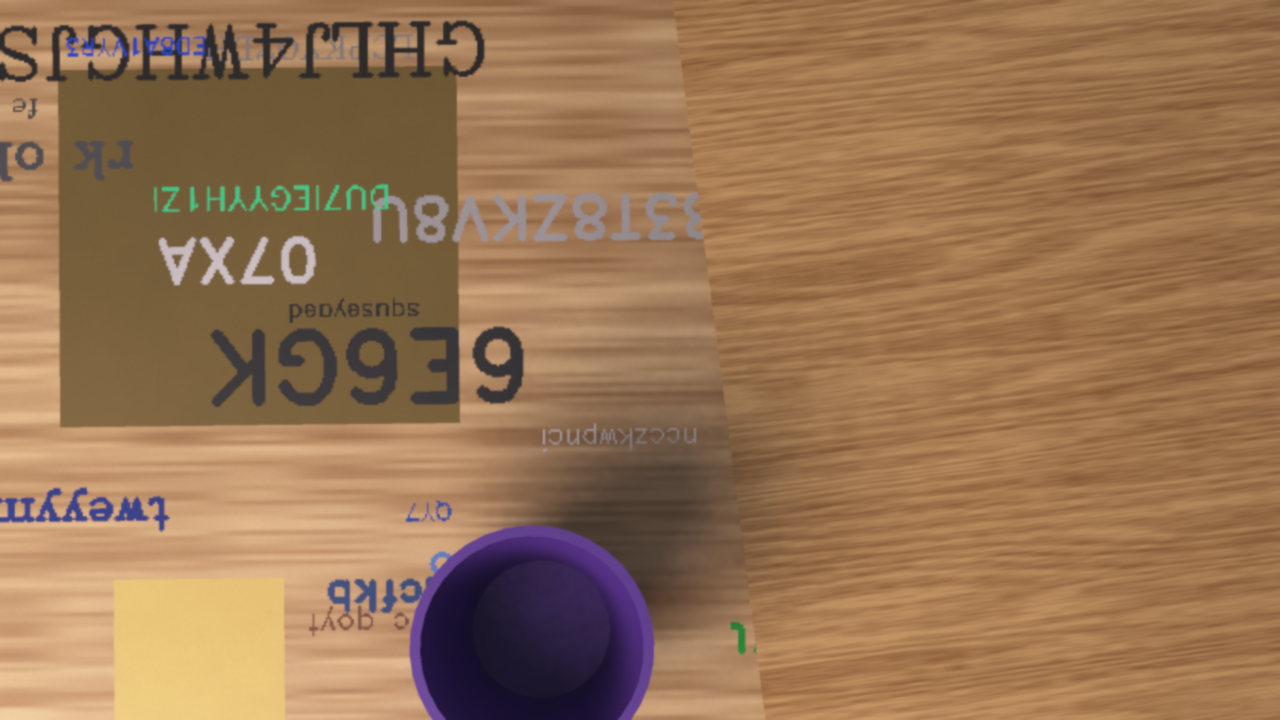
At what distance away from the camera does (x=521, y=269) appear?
86.1cm

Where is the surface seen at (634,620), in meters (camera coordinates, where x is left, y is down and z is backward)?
(0.002, 0.075, -0.793)

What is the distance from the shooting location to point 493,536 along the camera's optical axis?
78.0cm

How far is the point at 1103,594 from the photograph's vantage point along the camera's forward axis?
0.858m

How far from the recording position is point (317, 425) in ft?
2.820

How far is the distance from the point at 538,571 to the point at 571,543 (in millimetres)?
77

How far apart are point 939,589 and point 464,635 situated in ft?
0.485

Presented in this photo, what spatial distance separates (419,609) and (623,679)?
66 millimetres

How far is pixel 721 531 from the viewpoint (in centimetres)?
85.9

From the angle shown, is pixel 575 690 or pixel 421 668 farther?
pixel 575 690

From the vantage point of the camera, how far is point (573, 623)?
33.62 inches

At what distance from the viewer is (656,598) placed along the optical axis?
85.8 centimetres

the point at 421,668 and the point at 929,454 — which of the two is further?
the point at 929,454

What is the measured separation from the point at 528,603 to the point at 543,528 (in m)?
0.079

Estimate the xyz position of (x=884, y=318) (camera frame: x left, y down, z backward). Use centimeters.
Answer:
(-7.6, -1.3, -86.0)

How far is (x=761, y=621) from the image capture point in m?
0.857

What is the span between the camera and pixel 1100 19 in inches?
33.95

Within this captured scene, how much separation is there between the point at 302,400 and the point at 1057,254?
24.0cm

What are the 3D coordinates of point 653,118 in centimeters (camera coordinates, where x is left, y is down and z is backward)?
(-0.4, -7.5, -86.2)

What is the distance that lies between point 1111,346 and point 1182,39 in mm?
99
